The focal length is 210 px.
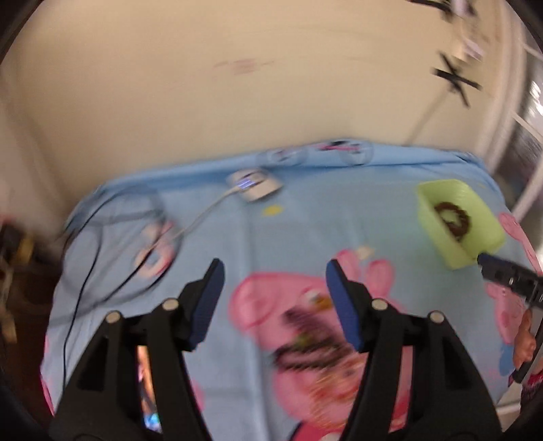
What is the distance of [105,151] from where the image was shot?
32.8 cm

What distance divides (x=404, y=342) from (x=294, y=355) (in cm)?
16.4

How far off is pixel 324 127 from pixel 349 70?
131mm

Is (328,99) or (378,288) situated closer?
(378,288)

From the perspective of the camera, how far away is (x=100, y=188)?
1.230 feet

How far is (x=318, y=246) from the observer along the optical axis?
284mm

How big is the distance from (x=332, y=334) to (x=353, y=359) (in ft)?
0.130

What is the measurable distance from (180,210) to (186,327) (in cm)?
31.8

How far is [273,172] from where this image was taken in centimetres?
39.1

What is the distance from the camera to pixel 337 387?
0.513 ft

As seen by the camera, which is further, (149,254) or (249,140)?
(249,140)

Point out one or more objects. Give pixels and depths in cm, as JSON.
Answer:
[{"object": "blue cartoon pig sheet", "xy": [288, 221], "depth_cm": 31.8}, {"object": "plain cream wall", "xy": [204, 85], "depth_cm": 29.3}]

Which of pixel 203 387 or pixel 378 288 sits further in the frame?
pixel 378 288

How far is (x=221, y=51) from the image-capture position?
0.254 metres

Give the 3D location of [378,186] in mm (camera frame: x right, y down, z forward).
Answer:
(198, -56, 360)

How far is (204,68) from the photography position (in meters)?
0.270

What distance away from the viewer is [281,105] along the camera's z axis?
34.4cm

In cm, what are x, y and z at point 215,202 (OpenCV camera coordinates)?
(-10.2, -2.3, 35.6)
